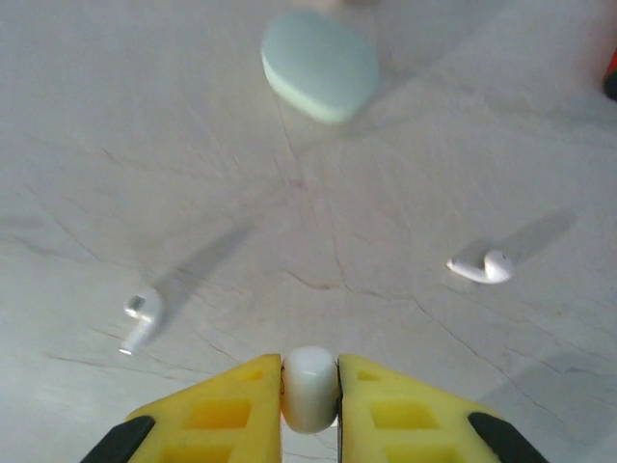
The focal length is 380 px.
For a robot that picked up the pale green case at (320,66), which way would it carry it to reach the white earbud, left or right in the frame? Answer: left
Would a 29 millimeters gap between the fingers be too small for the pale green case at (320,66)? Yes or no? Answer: yes
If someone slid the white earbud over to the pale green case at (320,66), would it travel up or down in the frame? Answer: up
